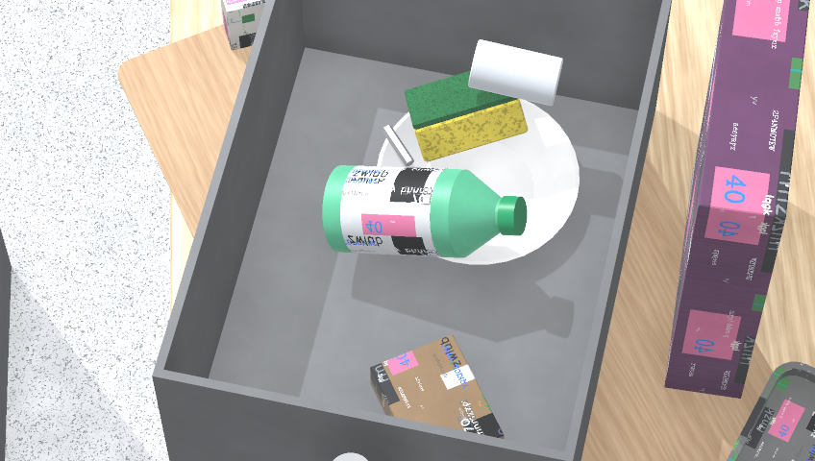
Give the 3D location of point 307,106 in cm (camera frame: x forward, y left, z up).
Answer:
(214.0, 8.2, 10.2)

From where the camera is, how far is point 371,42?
2.138 metres

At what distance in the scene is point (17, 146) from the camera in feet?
10.224

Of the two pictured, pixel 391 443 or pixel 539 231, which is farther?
pixel 539 231

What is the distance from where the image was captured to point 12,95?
3151 millimetres

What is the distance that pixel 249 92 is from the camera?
6.425ft

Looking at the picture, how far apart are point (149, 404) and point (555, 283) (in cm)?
99.2

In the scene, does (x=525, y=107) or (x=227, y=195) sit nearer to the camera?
(x=227, y=195)

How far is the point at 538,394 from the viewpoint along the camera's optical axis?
2.013 meters

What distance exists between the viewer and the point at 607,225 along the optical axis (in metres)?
2.085

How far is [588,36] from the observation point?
2.058 m

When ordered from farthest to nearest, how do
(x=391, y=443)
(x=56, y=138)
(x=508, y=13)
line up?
(x=56, y=138) > (x=508, y=13) > (x=391, y=443)

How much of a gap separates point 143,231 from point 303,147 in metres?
0.967

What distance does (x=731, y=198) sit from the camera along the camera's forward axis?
1.771 m

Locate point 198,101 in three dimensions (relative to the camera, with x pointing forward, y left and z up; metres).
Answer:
(2.146, 0.171, 0.106)

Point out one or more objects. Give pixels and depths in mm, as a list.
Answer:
- cylinder (515, 72): 2010 mm
- bottle (415, 211): 1980 mm

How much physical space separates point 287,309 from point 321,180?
4.71 inches

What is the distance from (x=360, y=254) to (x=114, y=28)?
119.8 cm
